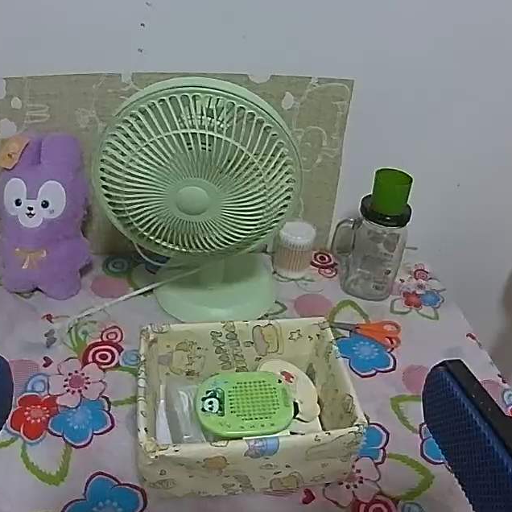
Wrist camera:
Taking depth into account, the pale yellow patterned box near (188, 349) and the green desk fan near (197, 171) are 7 inches apart.
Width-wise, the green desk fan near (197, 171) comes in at 8 inches.
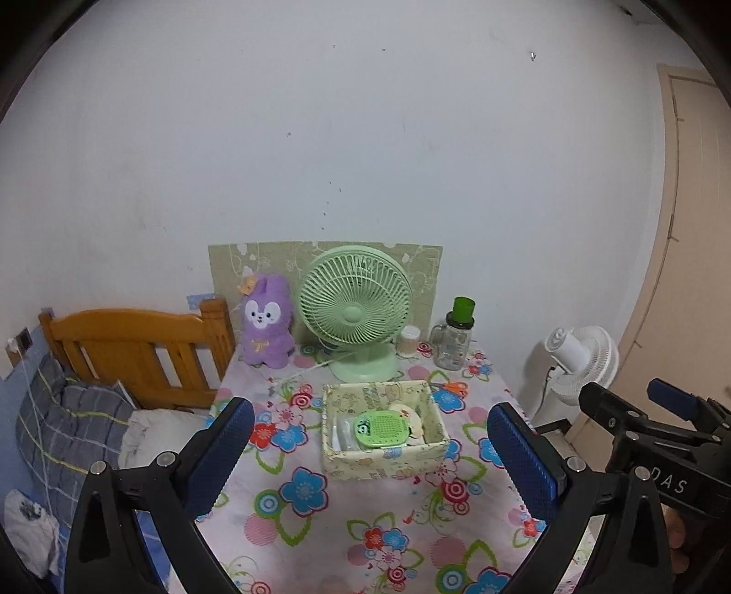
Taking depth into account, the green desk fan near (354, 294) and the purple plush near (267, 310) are 10 inches apart.
